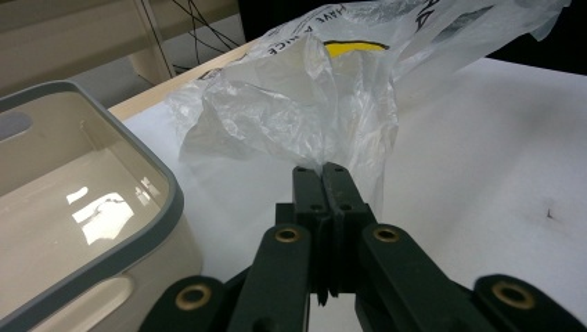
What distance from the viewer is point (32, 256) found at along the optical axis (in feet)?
0.86

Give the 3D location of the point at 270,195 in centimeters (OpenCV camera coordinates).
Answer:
(-2.2, 2.8, 29.1)

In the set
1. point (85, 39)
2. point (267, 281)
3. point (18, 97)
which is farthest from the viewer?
point (85, 39)

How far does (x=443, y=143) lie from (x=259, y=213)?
0.21 meters

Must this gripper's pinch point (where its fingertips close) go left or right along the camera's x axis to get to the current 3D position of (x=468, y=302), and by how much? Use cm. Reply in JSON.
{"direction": "right", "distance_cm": 2.0}

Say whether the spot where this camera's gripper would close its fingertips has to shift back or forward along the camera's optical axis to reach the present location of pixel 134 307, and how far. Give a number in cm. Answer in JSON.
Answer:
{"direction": "forward", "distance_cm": 7.6}

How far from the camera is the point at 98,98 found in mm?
1905

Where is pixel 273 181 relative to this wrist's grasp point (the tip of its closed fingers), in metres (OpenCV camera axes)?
(-0.030, 0.008, 0.190)

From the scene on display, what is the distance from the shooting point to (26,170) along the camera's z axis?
326mm

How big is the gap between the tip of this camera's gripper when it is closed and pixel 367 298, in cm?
4.8

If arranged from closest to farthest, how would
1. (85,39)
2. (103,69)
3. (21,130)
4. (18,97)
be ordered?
(18,97)
(21,130)
(85,39)
(103,69)

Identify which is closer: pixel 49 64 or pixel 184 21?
pixel 49 64

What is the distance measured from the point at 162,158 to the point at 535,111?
1.433 feet

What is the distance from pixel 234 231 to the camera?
0.27 meters

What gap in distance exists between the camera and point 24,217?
0.966 ft

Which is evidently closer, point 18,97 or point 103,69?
point 18,97

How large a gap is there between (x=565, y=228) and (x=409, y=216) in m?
0.12

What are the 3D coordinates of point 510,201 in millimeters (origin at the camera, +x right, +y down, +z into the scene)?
(191, 31, 263)

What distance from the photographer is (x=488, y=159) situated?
301 mm

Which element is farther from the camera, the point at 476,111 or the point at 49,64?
the point at 49,64

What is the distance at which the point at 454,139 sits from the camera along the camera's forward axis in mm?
327

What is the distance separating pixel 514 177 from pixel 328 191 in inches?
10.74

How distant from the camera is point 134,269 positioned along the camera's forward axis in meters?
0.17

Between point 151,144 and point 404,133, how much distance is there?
30.1 centimetres

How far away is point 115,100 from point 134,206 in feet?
6.30

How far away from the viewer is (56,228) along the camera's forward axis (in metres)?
0.28

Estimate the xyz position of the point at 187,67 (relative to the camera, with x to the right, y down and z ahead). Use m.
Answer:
(-0.708, -0.666, 2.006)
